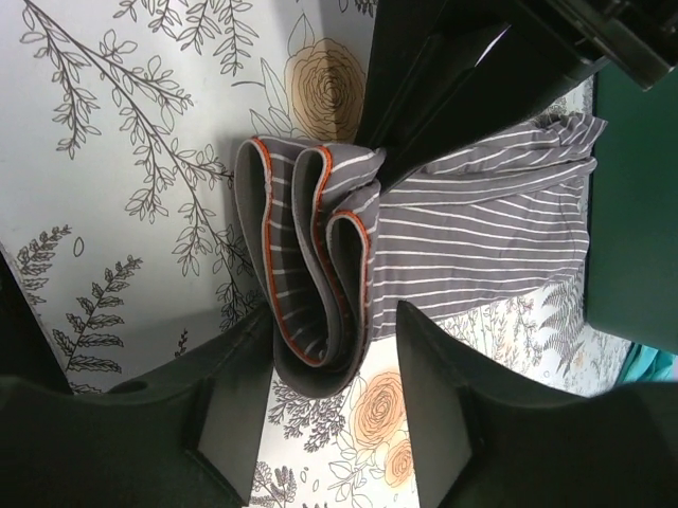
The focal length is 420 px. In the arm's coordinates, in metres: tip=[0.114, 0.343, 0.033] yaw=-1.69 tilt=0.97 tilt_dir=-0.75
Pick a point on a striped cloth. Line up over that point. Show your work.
Striped cloth: at (483, 228)
Going straight down, the gripper lands at: (303, 301)
Error right in the picture ≈ 0.104 m
Error up in the picture ≈ 0.026 m
Picture right, in the arm's axes = (cos(yaw), sin(yaw)) = (cos(-1.69), sin(-1.69)) = (-0.119, -0.993)
Picture up, in the arm's axes = (-sin(yaw), cos(yaw)) = (0.993, -0.119)
Move = error right × picture right + error up × picture up = 0.104 × (-0.119, -0.993) + 0.026 × (0.993, -0.119) = (0.013, -0.106) m
New position = tip + move = (0.114, 0.343) + (0.013, -0.106) = (0.127, 0.237) m
Distance to move = √(0.013² + (-0.106)²) = 0.107 m
Lined up to begin with (within 0.02 m)? 0.107 ≥ 0.02, so no
